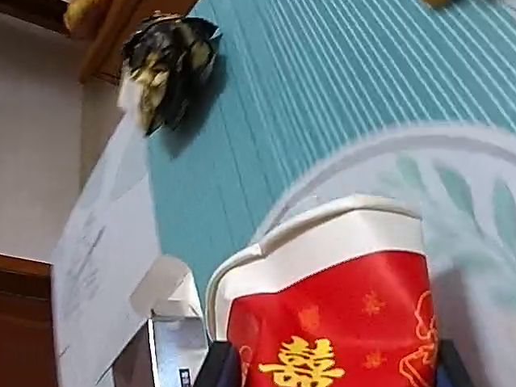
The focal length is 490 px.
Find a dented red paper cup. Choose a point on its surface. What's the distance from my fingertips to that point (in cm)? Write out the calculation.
Where the fingertips would meet: at (335, 358), depth ≈ 12.9 cm
Dented red paper cup: at (327, 307), depth ≈ 11.7 cm
Ahead = object depth − fingertip depth = 11.7 − 12.9 = -1.2 cm
Right of the fingertips ≈ -0.2 cm
Down from the fingertips ≈ -1.6 cm
Straight-line distance = √(ahead² + right² + down²) = √((-1.2)² + (-0.2)² + (-1.6)²) = 2.0 cm
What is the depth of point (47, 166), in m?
2.34
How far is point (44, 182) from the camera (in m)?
2.28
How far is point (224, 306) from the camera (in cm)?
13.4
